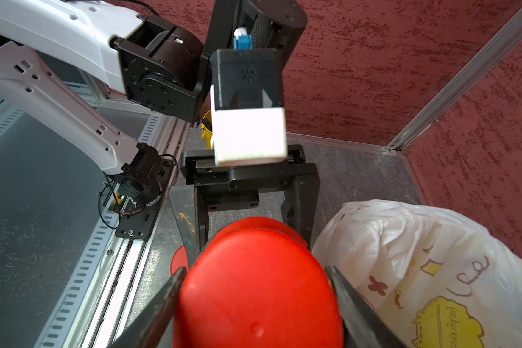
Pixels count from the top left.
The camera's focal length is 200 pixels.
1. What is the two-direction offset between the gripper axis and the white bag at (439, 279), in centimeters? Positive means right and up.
+21.3, -12.1
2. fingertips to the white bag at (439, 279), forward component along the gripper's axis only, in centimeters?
9.0
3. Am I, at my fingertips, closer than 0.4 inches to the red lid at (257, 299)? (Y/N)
N.
